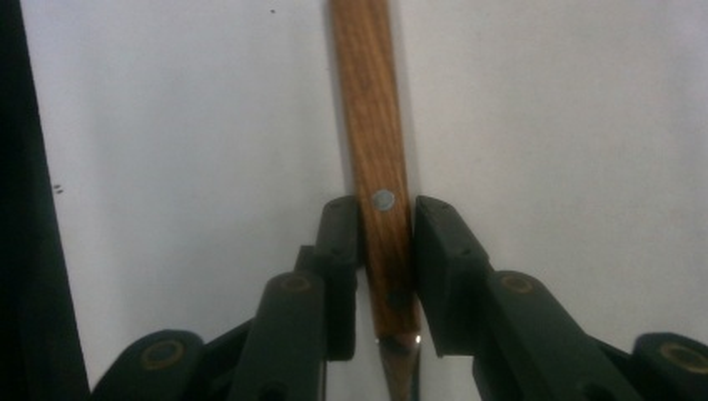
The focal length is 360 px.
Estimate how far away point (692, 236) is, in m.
0.11
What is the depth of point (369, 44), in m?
0.09
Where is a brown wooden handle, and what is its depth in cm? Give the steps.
Location: (374, 50)
Edges: (354, 169), (404, 163)
Span in the image = √((404 - 354)² + (169 - 163)²) = 50 px
True span ≈ 1.2 cm
Depth = focal length · true span / span in the image = 360 · 1.2 / 50 = 8.6 cm
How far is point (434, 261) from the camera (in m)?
0.08
